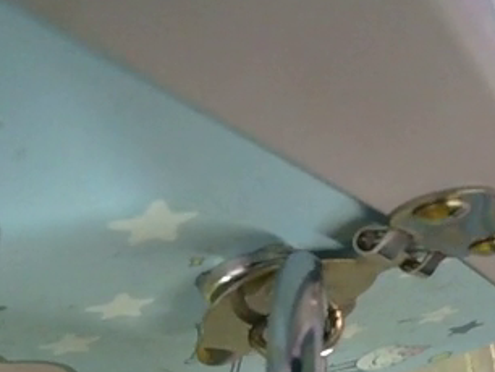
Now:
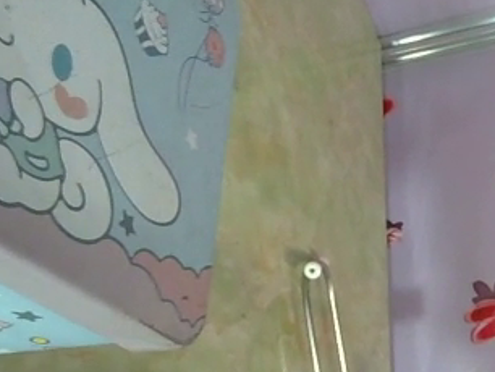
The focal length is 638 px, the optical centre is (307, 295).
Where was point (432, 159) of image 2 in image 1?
out of view
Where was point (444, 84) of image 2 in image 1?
out of view
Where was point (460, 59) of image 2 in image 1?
out of view
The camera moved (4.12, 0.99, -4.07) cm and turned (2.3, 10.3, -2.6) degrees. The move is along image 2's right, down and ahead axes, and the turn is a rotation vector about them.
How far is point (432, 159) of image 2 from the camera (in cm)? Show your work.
In image 1: out of view, so can't triangulate
Estimated depth ~ 79.1 cm
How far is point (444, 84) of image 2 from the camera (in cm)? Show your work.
In image 1: out of view, so can't triangulate
Estimated depth ~ 81.0 cm
